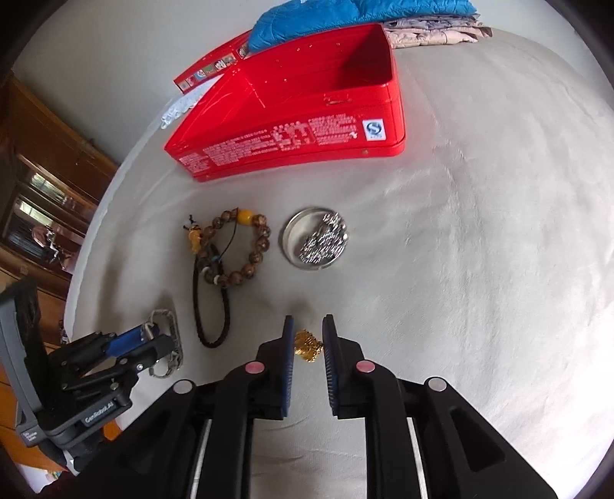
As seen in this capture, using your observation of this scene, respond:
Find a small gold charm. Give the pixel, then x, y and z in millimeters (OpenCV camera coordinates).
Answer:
[307, 345], at (0, 48, 129)

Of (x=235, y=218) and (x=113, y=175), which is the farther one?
(x=113, y=175)

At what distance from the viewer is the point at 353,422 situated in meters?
0.113

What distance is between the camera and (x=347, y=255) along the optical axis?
0.155 meters

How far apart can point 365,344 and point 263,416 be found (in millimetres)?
81

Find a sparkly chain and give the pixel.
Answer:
(316, 243)

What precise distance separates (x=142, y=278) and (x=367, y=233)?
0.265 meters

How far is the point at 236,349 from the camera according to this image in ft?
0.524

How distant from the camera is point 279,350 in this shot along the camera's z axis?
0.090 metres

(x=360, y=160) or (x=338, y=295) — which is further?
(x=360, y=160)

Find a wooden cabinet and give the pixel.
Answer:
(42,191)

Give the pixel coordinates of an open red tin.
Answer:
(300, 104)

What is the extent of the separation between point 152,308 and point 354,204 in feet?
0.753

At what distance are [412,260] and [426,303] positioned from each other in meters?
0.028

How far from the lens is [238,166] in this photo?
0.729ft

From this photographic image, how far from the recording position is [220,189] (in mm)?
237

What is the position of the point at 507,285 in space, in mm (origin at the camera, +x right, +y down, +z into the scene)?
(123, 15, 106)

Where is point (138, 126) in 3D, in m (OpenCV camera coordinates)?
(-0.899, -0.718, 0.862)

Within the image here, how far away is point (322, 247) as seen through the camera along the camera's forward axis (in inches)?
6.27

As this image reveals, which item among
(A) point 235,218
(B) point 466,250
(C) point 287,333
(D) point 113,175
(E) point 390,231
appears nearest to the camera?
(C) point 287,333

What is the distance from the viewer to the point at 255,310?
166 mm
